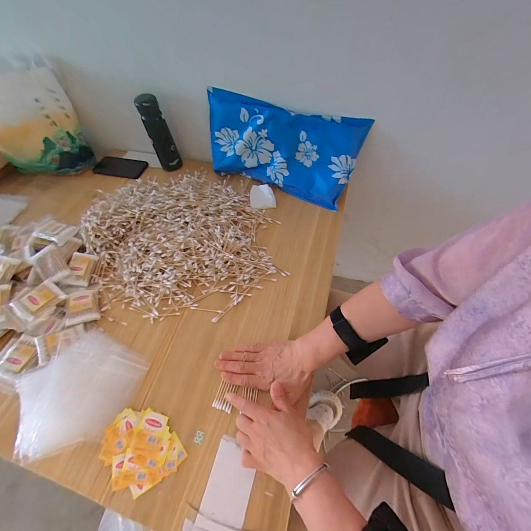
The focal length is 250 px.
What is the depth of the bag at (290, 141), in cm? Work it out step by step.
Opposite edges: (207, 90), (373, 123)
Physical size ≈ 41.6 cm
Apparent size = √((373 − 207)² + (123 − 90)²) = 169 px
Distance from the camera = focal length × physical size ÷ apparent size = 250 × 41.6 ÷ 169 = 61.5 cm
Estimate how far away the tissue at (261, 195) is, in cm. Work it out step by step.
Opposite edges: (249, 197), (275, 197)
Physical size ≈ 6.5 cm
Apparent size = 275 − 249 = 26 px
Distance from the camera = focal length × physical size ÷ apparent size = 250 × 6.5 ÷ 26 = 62.5 cm
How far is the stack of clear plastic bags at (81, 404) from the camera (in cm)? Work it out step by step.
Opposite edges: (13, 453), (147, 362)
Physical size ≈ 26.5 cm
Apparent size = √((147 − 13)² + (453 − 362)²) = 162 px
Distance from the camera = focal length × physical size ÷ apparent size = 250 × 26.5 ÷ 162 = 40.9 cm
